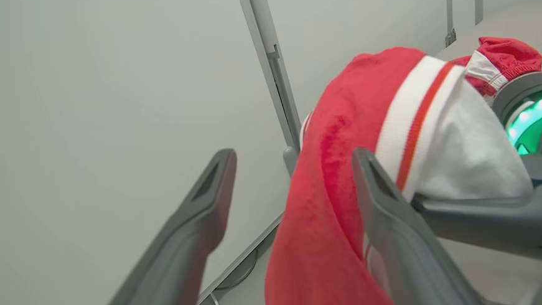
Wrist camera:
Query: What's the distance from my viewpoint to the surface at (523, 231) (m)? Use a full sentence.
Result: The distance from the camera to the surface at (523, 231) comes out to 0.09 metres.
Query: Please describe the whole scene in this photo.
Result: A red piece of fabric with white parts and striped trim hangs in front of a pair of dark grey gripper fingers. Pale, plain panels fill the background, with a metal strip running between them. At the right edge there is a round grey part with a glowing green center.
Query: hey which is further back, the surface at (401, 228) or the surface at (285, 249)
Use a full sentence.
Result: Seen from the camera, of the surface at (401, 228) and the surface at (285, 249) the further one is the surface at (285, 249).
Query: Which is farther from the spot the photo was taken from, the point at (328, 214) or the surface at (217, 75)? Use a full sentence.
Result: Seen from the camera, of the point at (328, 214) and the surface at (217, 75) the further one is the surface at (217, 75).
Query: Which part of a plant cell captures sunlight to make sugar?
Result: The chloroplast captures sunlight to make sugar.
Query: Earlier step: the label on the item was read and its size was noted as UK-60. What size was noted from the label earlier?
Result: The size noted from the label was UK-60.
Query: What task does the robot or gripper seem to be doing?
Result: Handling a piece of clothing or fabric
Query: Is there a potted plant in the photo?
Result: No, there is no potted plant in view.
